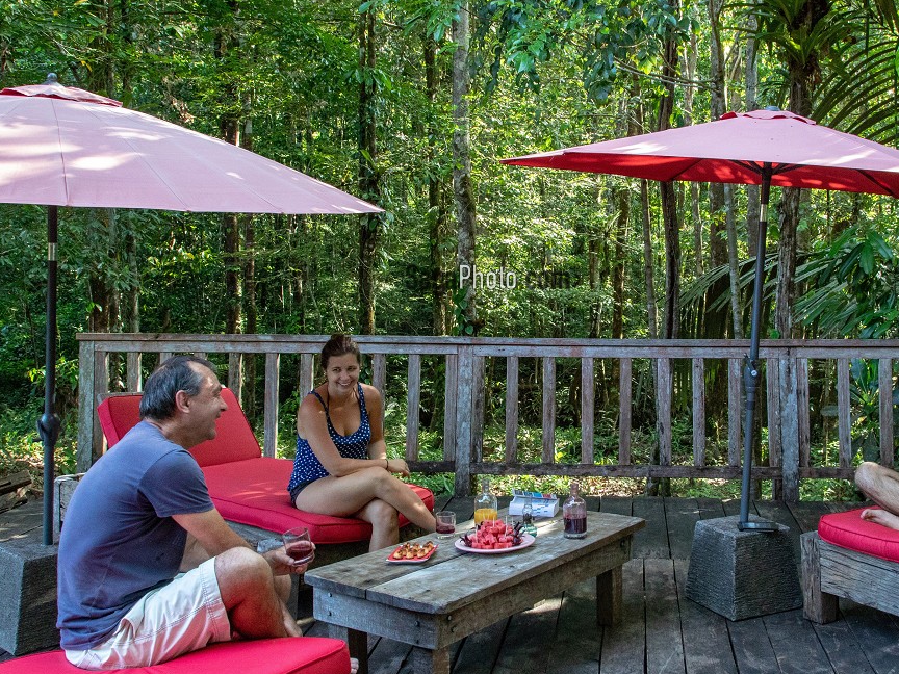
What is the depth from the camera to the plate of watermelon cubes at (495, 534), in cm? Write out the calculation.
Opposite edges: (459, 539), (535, 539)
Actual size across the line of sight ~ 27.4 cm
Size in pixels = 535 - 459 = 76 px
Focal length ~ 950 px
Depth = focal length * actual size / size in pixels = 950 * 27.4 / 76 = 342.5 cm
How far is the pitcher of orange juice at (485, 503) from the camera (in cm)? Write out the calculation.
Opposite edges: (484, 475), (487, 520)
Actual size across the line of sight ~ 17.1 cm
Size in pixels = sqrt((487 - 484)**2 + (520 - 475)**2) = 45 px
Depth = focal length * actual size / size in pixels = 950 * 17.1 / 45 = 361.0 cm
